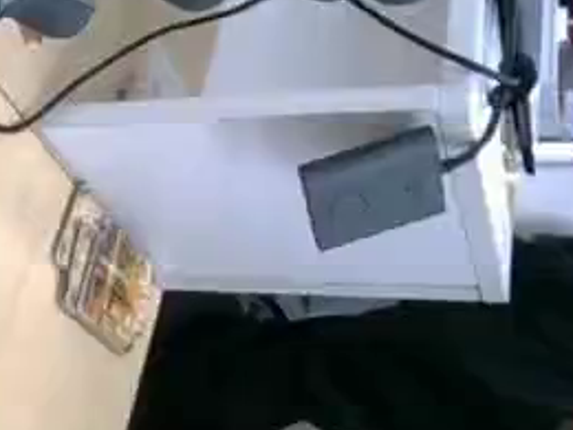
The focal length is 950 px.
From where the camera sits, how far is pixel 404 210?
19.44 inches

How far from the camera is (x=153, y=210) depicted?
639 mm

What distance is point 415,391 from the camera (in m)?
0.760

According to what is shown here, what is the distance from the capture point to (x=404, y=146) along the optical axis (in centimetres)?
48.4

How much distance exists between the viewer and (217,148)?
1.835ft
